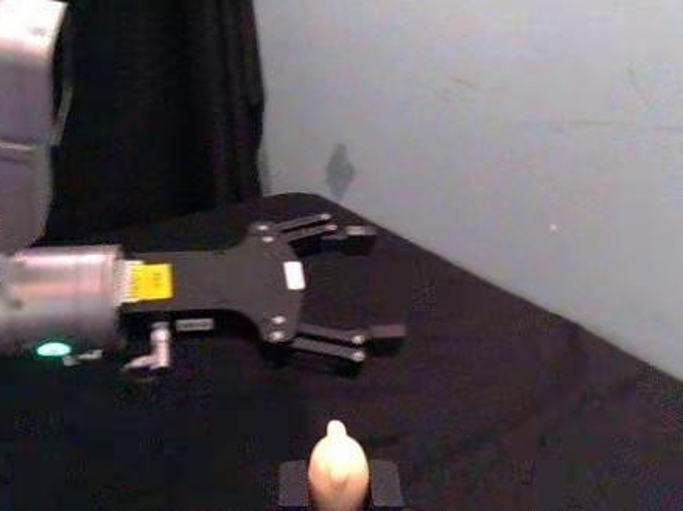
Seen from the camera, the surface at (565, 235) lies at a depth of 53 centimeters.
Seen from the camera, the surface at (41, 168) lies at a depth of 25 centimeters.
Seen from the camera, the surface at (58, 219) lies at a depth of 85 centimeters.
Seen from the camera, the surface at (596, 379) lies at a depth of 46 centimeters.
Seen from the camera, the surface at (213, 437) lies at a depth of 41 centimeters.
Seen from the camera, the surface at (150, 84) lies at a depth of 87 centimeters.
